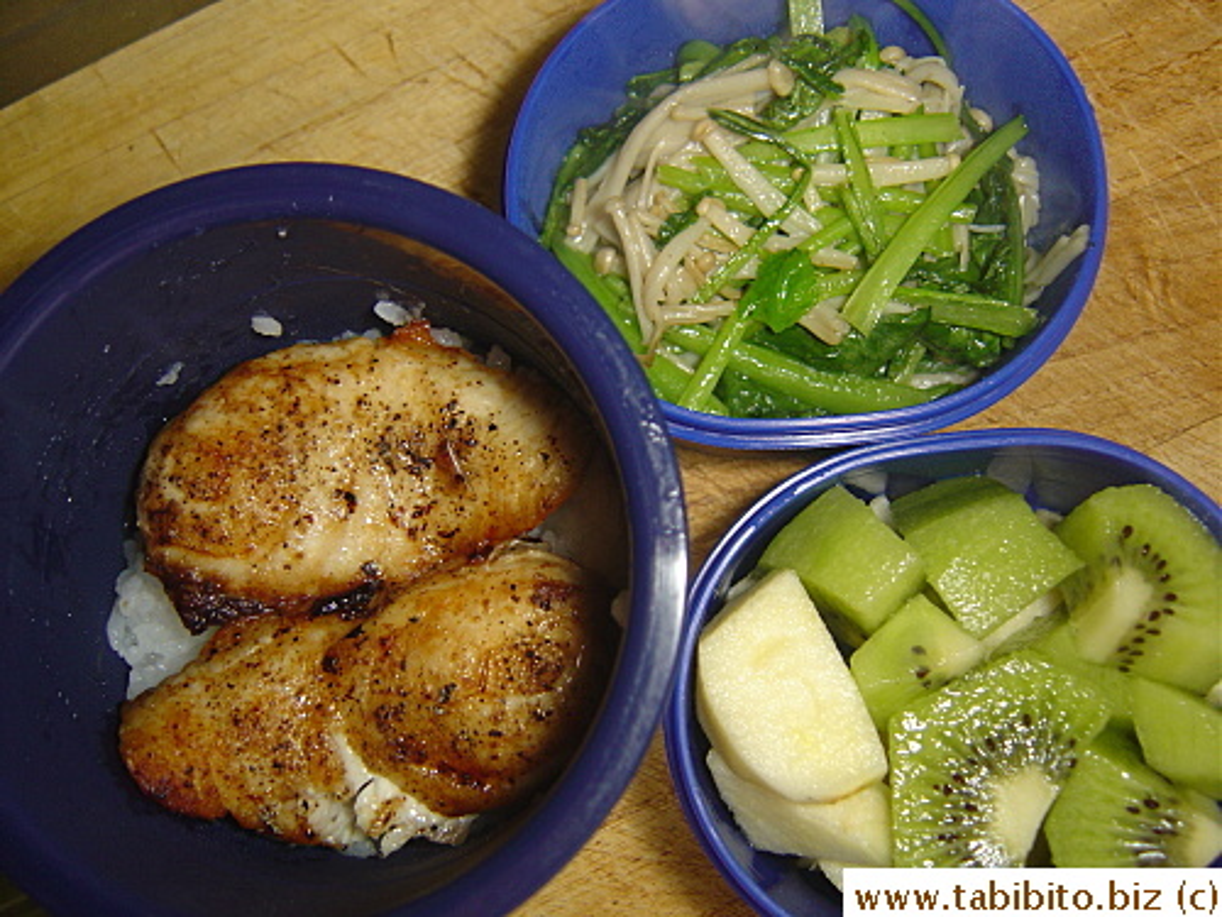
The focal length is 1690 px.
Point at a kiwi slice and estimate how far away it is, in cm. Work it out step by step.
Location: (986, 761)
Opposite edges: (895, 864), (1066, 673)
Apparent size = √((1066 − 895)² + (864 − 673)²) = 256 px
True size ≈ 4.8 cm
Distance = focal length × true size ÷ apparent size = 1690 × 4.8 ÷ 256 = 31.7 cm
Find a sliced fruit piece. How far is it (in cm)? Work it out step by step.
Location: (785, 695)
Opposite edges: (734, 597), (837, 798)
Apparent size = √((837 − 734)² + (798 − 597)²) = 226 px
True size ≈ 4.2 cm
Distance = focal length × true size ÷ apparent size = 1690 × 4.2 ÷ 226 = 31.4 cm
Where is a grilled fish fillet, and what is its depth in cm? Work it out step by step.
Location: (384, 707)
Opposite edges: (130, 771), (614, 644)
Apparent size = √((614 − 130)² + (771 − 644)²) = 500 px
True size ≈ 9.1 cm
Distance = focal length × true size ÷ apparent size = 1690 × 9.1 ÷ 500 = 30.8 cm
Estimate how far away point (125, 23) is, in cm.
38.0
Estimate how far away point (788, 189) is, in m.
0.374
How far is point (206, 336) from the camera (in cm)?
32.1
